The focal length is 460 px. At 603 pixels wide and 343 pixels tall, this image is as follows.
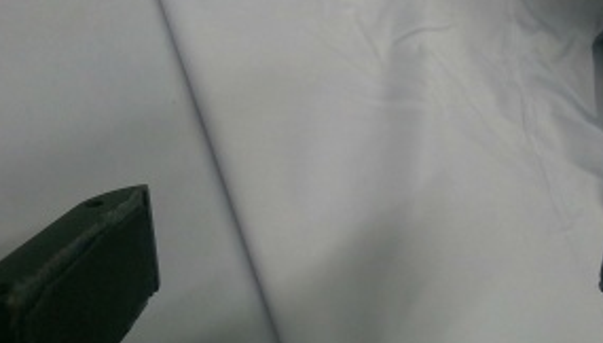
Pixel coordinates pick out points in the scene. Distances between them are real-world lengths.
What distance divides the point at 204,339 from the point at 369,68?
0.12 meters

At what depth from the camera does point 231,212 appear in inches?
5.48

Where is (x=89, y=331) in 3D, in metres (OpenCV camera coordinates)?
(-0.030, 0.023, 0.069)

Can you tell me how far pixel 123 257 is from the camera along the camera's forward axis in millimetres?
77

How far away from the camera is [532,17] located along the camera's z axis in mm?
236

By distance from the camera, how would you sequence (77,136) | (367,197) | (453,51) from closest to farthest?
(77,136) → (367,197) → (453,51)

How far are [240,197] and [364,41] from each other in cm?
9.1

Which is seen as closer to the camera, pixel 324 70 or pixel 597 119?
pixel 324 70

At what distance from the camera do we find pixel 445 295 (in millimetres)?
148

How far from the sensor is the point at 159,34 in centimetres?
15.8

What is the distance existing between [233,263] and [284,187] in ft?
0.10

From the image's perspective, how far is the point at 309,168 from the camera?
0.503 ft

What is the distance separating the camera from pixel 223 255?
0.435 ft

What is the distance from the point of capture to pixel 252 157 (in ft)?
0.49

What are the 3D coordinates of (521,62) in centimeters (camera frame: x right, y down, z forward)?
(10.8, -5.4, 21.7)

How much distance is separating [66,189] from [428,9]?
16.9 cm

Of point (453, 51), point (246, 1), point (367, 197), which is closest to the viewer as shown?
point (367, 197)

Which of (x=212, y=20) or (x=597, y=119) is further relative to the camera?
(x=597, y=119)

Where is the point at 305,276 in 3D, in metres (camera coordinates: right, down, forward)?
(0.002, 0.031, 0.136)

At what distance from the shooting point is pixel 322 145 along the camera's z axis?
15.9 cm

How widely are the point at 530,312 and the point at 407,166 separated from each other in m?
0.07

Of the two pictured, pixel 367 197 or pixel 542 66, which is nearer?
pixel 367 197
